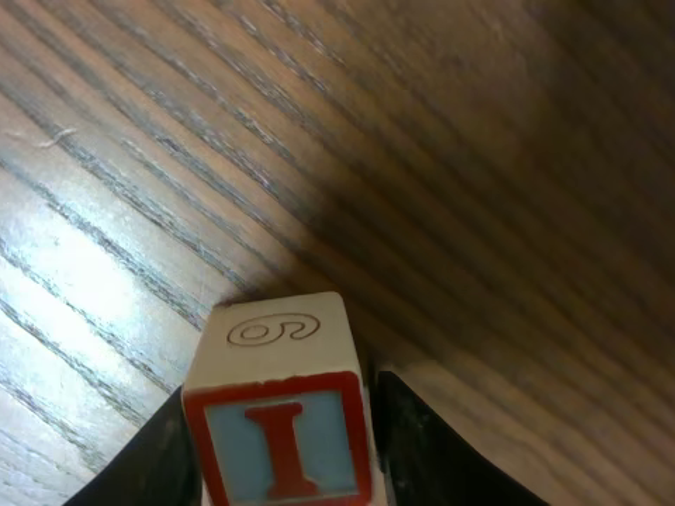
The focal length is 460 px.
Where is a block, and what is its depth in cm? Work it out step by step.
Location: (273, 395)
Edges: (188, 419), (363, 396)
Span in the image = √((363 − 188)² + (419 − 396)²) = 177 px
Actual span ≈ 2.9 cm
Distance from the camera = focal length × actual span / span in the image = 460 × 2.9 / 177 = 7.5 cm
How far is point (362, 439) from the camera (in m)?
0.076
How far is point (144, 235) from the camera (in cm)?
9.7
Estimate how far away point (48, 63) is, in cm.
8.7
